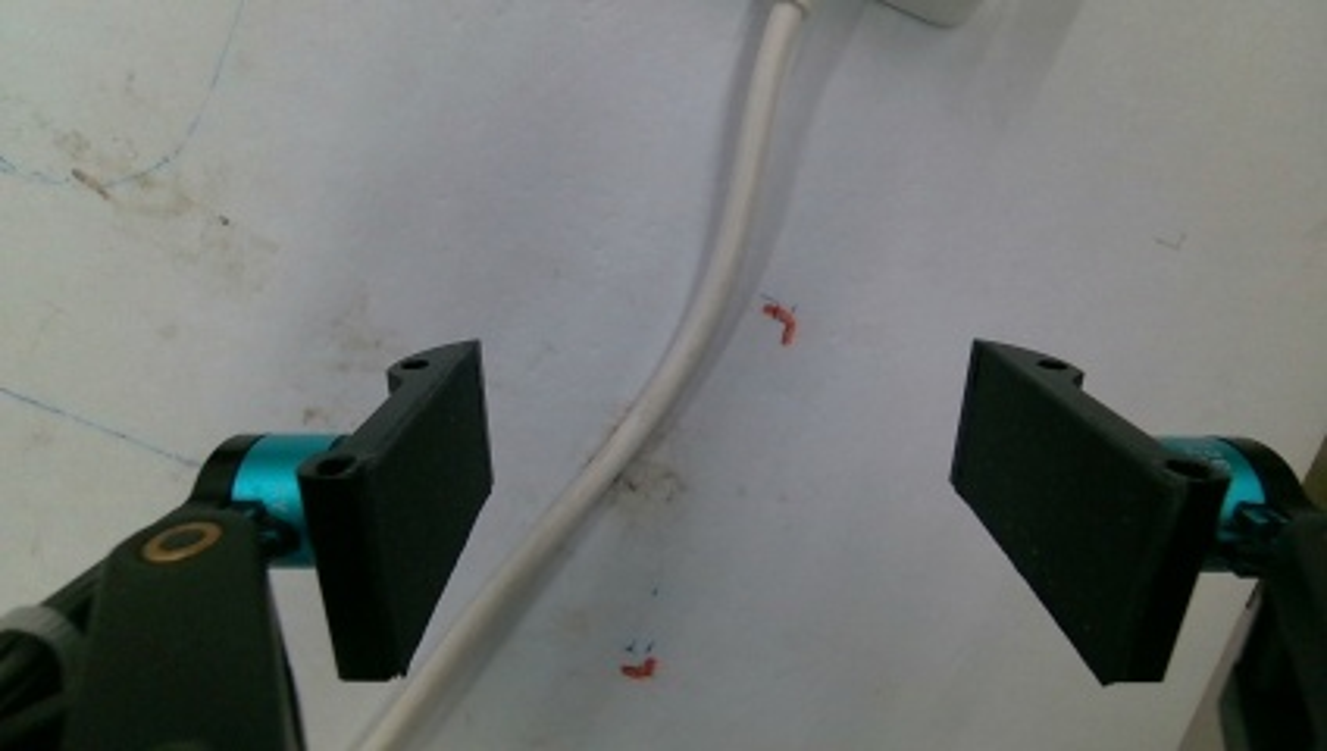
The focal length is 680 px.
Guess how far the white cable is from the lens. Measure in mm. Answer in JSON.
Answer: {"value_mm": 174}
